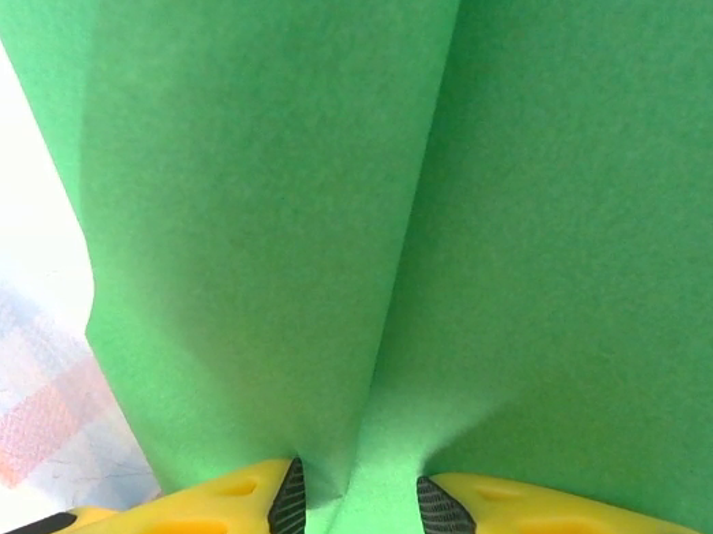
distance from camera to the surface at x=310, y=298? Reply in plain English.
Roughly 72 mm from the viewpoint.
Give the depth of the surface at x=359, y=168 relative to the camera. Reply in plain English.
The surface at x=359, y=168 sits about 61 mm away.
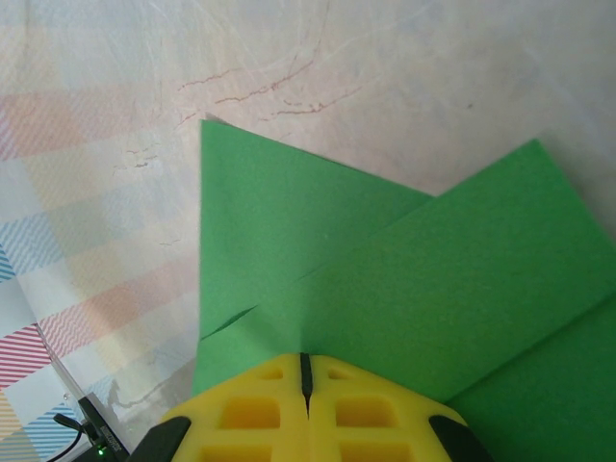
distance from camera to the surface at x=408, y=78? Reply in plain English.
Roughly 52 mm from the viewpoint.
Give the depth of the surface at x=91, y=217 relative to the camera. Reply in plain English.
The surface at x=91, y=217 sits about 176 mm away.
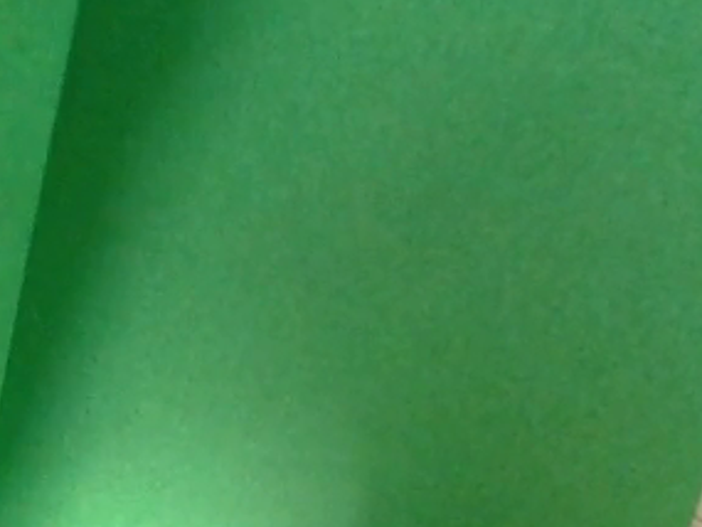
distance from camera to the surface at x=673, y=333? Reply in plain English.
Roughly 67 mm from the viewpoint.
Give the depth of the surface at x=264, y=227 relative to the camera. Reply in plain English.
The surface at x=264, y=227 sits about 77 mm away.
